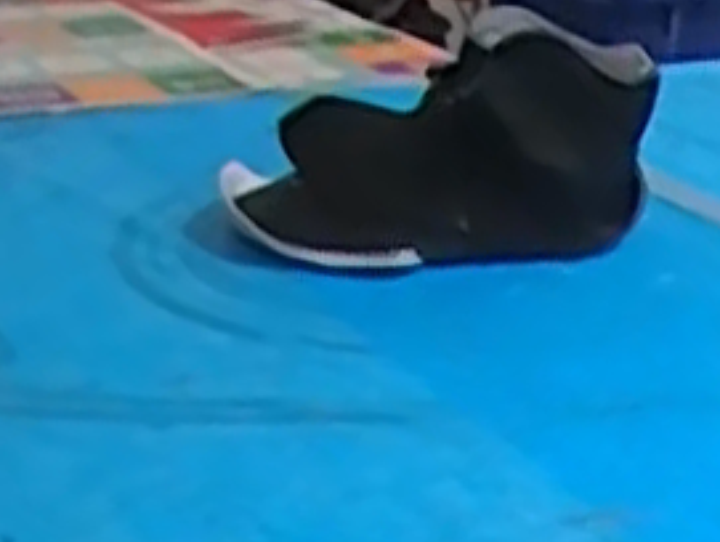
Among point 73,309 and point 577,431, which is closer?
point 577,431

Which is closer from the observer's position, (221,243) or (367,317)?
(367,317)

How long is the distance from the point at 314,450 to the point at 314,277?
0.23m

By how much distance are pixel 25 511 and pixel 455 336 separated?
0.27 metres

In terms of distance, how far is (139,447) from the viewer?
0.80 m

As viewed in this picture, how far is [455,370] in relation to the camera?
34.51 inches

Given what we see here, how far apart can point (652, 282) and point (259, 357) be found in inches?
9.47

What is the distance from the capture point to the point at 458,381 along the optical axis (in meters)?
0.86

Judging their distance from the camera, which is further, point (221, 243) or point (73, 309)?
point (221, 243)

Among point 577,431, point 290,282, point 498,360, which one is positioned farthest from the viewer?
point 290,282

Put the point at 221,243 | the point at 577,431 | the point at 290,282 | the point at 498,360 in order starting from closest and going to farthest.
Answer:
1. the point at 577,431
2. the point at 498,360
3. the point at 290,282
4. the point at 221,243

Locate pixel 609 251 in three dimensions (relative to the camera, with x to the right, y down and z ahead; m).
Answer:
(0.154, -0.013, 1.034)

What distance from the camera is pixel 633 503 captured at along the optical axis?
729mm

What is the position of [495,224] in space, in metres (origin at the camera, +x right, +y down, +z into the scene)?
(0.084, -0.029, 1.044)

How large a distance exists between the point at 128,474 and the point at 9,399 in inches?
4.93

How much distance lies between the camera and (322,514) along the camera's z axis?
28.45 inches

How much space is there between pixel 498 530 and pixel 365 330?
0.24 meters

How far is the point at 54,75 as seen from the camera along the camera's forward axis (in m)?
1.54

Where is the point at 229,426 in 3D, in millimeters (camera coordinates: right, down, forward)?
(-63, 75, 818)

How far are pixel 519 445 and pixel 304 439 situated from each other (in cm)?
10.2

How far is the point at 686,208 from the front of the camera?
1.08 meters

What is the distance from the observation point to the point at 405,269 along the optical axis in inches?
40.05

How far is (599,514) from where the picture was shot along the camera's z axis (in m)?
0.72
